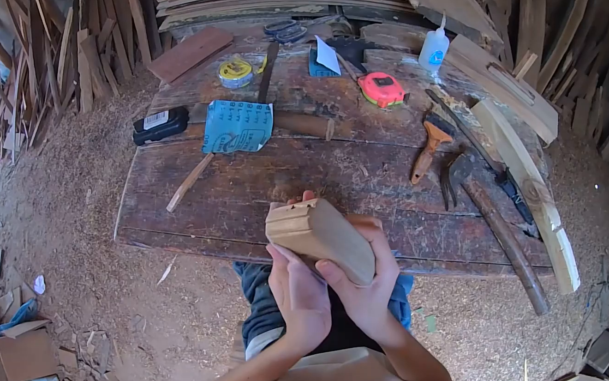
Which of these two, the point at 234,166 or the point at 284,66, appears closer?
the point at 234,166

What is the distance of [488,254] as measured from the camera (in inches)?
14.63

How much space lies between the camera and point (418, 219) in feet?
1.283

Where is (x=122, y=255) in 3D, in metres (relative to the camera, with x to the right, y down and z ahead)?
(-0.925, 0.305, 1.195)

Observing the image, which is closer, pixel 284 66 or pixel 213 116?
pixel 213 116

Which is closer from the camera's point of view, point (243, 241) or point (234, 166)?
point (243, 241)

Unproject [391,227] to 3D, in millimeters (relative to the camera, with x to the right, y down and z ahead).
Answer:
(124, 50, 386)

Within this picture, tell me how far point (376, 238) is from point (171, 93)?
457 millimetres

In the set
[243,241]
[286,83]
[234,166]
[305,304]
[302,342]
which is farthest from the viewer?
[286,83]

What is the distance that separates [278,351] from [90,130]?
1963mm

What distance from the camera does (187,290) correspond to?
3.828 feet

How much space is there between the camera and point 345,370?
355mm

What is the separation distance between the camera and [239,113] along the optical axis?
0.425 metres

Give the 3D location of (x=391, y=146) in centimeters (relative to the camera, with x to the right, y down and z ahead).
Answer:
(14.0, -7.3, 43.7)

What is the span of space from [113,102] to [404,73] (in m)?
1.822

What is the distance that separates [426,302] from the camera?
1.162m

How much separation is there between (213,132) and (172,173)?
0.092 meters

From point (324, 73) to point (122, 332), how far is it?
55.45 inches

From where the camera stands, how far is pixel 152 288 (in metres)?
1.144

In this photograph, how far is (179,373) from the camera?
3.303ft

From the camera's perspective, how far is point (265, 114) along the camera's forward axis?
42.0 cm

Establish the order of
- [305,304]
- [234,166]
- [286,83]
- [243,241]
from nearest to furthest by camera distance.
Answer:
[305,304]
[243,241]
[234,166]
[286,83]

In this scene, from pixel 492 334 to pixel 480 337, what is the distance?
8.3cm
